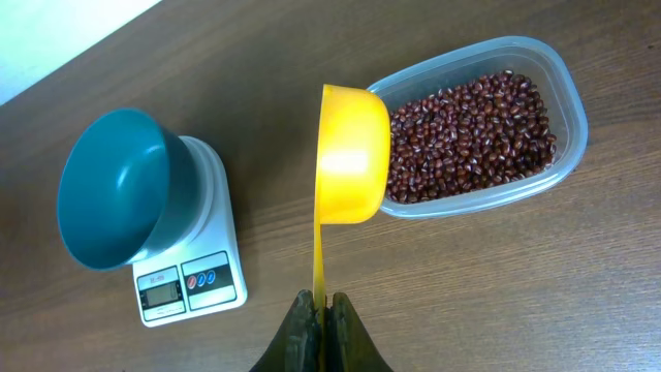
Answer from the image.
Question: How much farther than the point at (x=583, y=210) is the point at (x=247, y=309) from the camera (millimetres)?
Answer: 103

Question: distance from camera to the point at (x=148, y=202) (millimetres)?
Answer: 410

Question: Tell me the distance from the viewpoint to the point at (x=565, y=267). (Unit: millimetres)
Answer: 267

